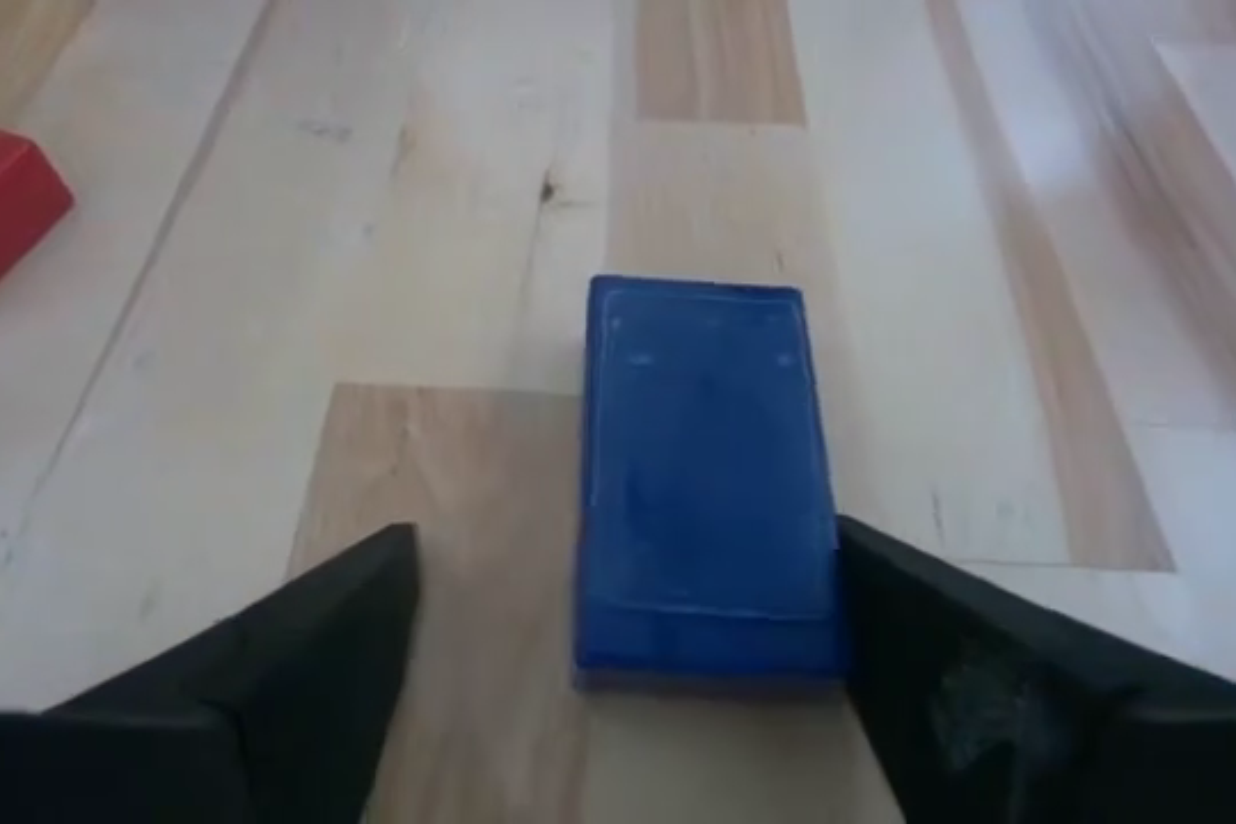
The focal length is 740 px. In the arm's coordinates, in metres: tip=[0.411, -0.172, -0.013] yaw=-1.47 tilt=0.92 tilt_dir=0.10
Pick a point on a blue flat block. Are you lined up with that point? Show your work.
Blue flat block: at (706, 468)
Going straight down, the gripper lands at: (623, 548)
Error right in the picture ~ 0.009 m
Error up in the picture ~ 0.002 m
Picture right, in the arm's axes = (cos(yaw), sin(yaw)) = (cos(-1.47), sin(-1.47)) = (0.101, -0.995)
Picture up, in the arm's axes = (-sin(yaw), cos(yaw)) = (0.995, 0.101)
Move = error right * picture right + error up * picture up = 0.009 * (0.101, -0.995) + 0.002 * (0.995, 0.101) = (0.003, -0.009) m
Target = tip + move = (0.411, -0.172) + (0.003, -0.009) = (0.414, -0.181) m
Length of the move = sqrt(0.003**2 + (-0.009)**2) = 0.009 m
Lined up (within 0.02 m)? 0.009 < 0.02, so yes
